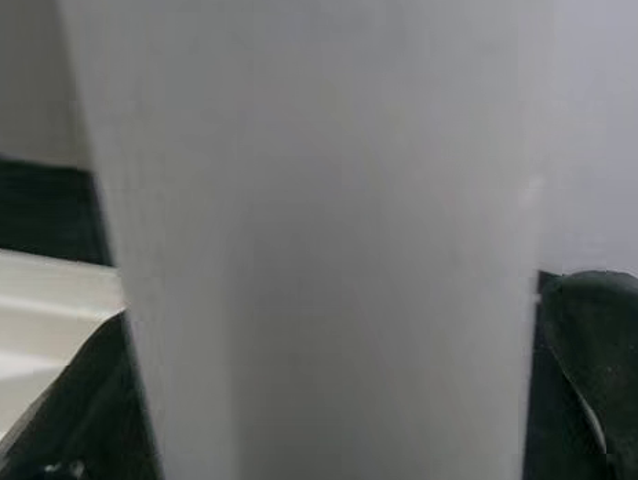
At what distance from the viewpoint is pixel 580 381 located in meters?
0.081

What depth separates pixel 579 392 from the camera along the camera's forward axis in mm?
82

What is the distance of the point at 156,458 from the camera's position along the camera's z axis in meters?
0.069

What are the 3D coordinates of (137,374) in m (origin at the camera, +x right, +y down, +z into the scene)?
(-0.022, 0.016, 0.068)

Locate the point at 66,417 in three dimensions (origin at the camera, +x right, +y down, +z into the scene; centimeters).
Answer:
(-2.9, 2.0, 6.4)

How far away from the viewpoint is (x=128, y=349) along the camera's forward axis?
2.82 inches

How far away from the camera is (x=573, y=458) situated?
0.239 feet

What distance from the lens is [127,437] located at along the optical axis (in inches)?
2.57

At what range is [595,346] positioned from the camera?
7.8cm

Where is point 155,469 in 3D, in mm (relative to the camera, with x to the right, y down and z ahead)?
(-20, 28, 69)

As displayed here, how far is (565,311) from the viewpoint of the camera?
0.279ft

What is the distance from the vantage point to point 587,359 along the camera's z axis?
0.079 meters
